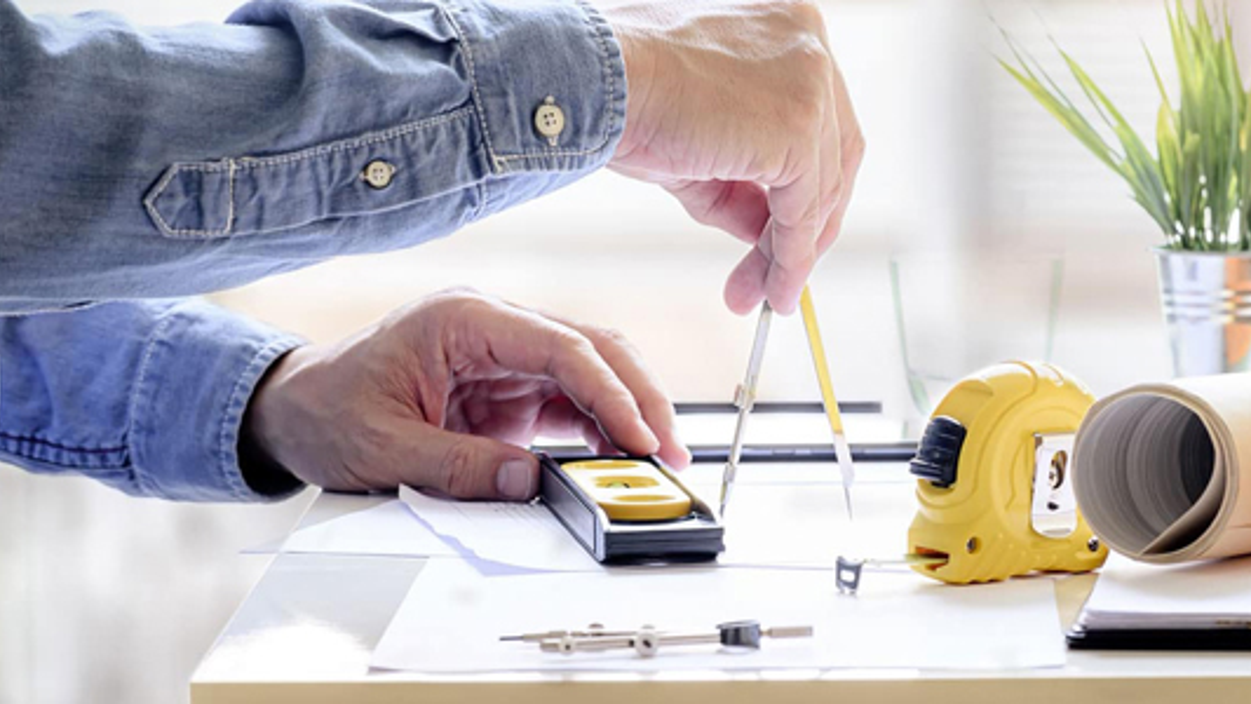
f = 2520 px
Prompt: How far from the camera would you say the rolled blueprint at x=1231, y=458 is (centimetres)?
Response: The camera is 108.4 cm from the rolled blueprint at x=1231, y=458.

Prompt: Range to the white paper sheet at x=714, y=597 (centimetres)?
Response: 109.8 cm, roughly.

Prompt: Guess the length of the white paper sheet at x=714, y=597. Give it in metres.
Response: 0.279 m end to end.

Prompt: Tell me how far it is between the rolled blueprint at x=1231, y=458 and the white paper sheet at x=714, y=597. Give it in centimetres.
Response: Roughly 23.2 cm in a straight line.

